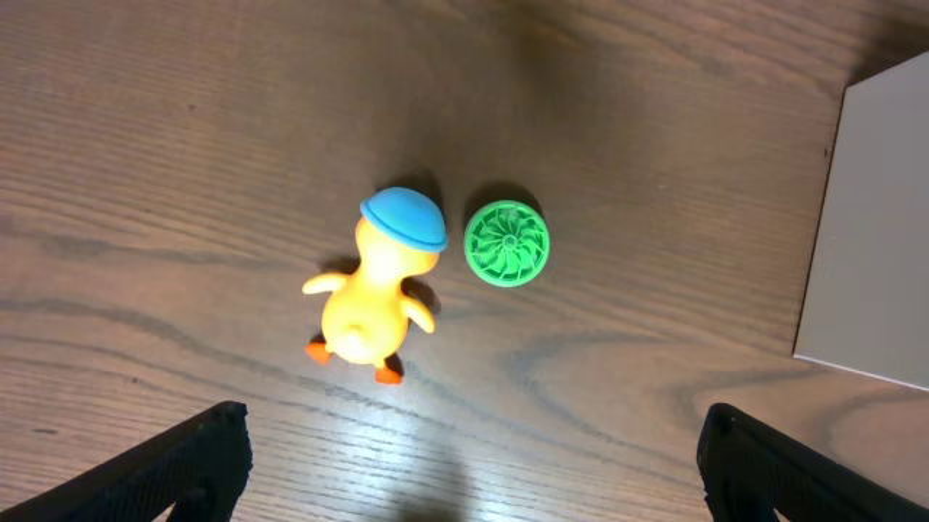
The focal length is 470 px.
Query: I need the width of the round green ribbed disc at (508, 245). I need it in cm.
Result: approx. 5.0 cm
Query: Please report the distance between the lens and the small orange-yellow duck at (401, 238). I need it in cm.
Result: approx. 25.5 cm
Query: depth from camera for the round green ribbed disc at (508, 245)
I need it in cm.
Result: approx. 28.0 cm
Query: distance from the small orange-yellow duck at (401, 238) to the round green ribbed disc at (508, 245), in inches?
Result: approx. 2.6 in
